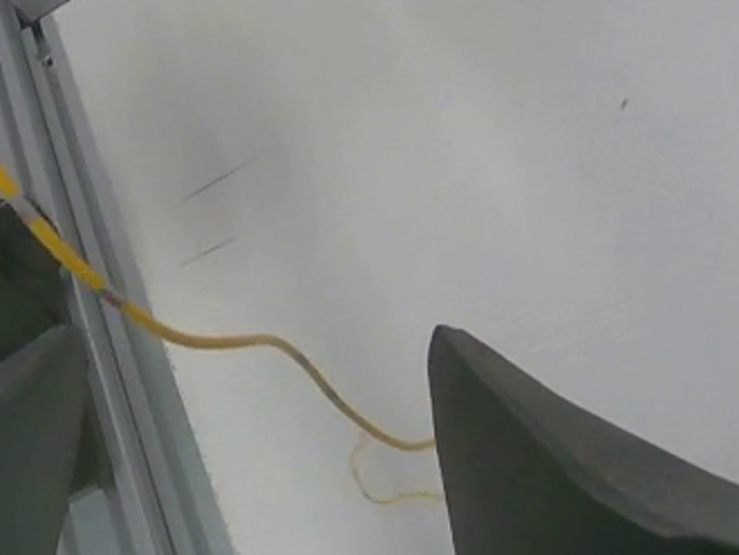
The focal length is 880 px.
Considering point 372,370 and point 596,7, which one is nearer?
point 372,370

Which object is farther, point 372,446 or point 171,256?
point 171,256

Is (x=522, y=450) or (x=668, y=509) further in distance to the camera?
(x=522, y=450)

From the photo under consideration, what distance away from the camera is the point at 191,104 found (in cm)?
54.5

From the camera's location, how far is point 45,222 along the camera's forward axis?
19.66 inches

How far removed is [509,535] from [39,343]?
0.078 metres

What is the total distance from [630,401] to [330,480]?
141 mm

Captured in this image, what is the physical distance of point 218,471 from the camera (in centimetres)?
43.9

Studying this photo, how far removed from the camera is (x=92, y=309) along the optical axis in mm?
492

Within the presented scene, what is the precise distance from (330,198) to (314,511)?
17.1cm

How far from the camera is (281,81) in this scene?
1.745ft

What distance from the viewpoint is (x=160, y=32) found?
57.9 cm

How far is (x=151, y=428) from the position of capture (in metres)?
0.459

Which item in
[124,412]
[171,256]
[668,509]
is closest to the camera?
[668,509]

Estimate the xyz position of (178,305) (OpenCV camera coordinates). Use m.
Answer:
(-0.109, 0.016, 0.485)

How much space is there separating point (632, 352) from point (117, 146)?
333mm

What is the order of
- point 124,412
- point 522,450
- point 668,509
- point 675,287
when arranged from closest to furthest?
point 668,509 → point 522,450 → point 675,287 → point 124,412

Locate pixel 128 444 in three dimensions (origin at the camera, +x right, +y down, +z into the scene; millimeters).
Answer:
(-128, 89, 454)

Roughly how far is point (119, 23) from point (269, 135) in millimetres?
169

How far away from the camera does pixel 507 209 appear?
45.7 cm

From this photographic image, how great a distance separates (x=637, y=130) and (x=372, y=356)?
0.174m

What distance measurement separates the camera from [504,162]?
1.535 ft

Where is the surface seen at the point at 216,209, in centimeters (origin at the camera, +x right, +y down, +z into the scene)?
(-9.1, -4.0, 50.6)
